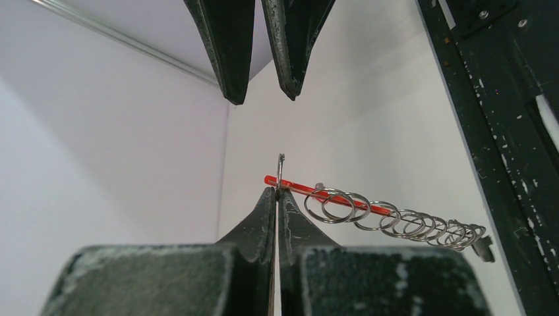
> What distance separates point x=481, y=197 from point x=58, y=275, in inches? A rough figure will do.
31 in
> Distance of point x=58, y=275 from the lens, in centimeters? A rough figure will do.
60 cm
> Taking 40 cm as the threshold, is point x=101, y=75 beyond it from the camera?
yes
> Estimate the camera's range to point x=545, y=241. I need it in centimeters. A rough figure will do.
30 cm
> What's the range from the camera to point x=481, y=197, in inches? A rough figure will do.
14 in
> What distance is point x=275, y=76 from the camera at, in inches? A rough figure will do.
34 in
